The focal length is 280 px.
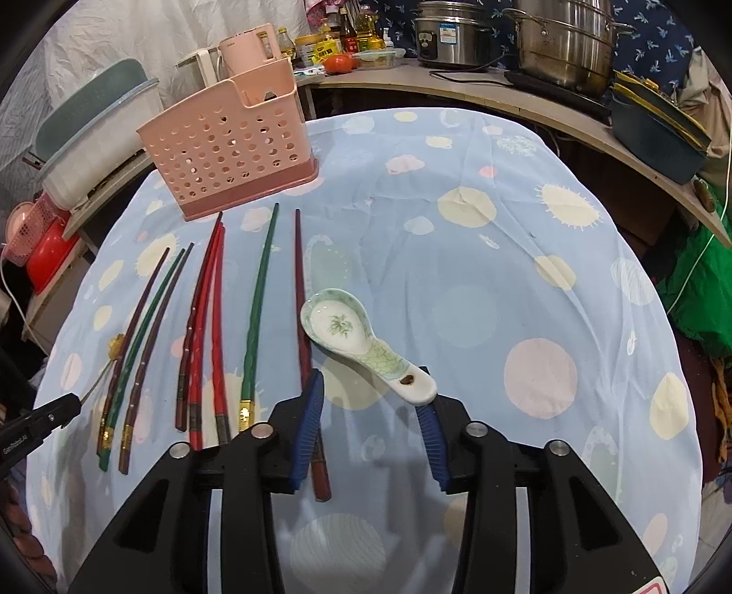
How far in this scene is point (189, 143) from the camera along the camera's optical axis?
221 millimetres

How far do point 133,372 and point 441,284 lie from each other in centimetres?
26.1

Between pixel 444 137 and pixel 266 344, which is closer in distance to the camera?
pixel 266 344

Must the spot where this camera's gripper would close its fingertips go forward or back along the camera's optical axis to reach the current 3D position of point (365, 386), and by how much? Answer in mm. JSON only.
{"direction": "forward", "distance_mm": 24}

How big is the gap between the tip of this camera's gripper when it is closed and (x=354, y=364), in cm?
3.3

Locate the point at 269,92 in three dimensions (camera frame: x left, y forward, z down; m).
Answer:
(0.114, 0.243, -0.249)

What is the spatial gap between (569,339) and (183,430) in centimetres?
25.3

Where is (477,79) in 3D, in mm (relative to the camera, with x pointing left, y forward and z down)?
(-289, 525, -600)

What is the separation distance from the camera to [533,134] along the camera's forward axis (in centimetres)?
29.8

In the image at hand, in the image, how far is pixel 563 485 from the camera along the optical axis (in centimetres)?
4.9

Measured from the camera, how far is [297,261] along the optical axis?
21.7 centimetres

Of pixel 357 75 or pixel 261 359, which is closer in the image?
pixel 261 359

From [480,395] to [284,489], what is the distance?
4.42 inches

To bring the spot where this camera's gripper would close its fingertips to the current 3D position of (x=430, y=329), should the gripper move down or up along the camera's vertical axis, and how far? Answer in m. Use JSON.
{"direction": "up", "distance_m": 0.023}

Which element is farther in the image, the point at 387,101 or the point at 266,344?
the point at 387,101

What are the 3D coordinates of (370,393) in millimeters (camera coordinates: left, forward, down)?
(-1, 150, 47)

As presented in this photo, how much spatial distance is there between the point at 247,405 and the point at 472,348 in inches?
5.39

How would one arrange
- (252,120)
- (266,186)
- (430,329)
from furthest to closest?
(266,186)
(252,120)
(430,329)

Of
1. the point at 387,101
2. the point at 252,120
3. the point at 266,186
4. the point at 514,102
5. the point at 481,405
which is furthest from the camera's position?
the point at 387,101

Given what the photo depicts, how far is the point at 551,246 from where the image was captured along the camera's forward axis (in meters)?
0.185

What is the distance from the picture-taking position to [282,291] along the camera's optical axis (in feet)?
0.663

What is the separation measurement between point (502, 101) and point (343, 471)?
0.613 meters

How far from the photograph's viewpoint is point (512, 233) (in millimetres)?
198

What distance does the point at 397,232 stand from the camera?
0.705 ft

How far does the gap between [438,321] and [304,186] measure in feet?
0.696

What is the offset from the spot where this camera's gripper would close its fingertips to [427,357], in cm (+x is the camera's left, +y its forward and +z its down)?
(-3.3, 2.8, -0.8)

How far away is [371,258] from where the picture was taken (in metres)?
0.205
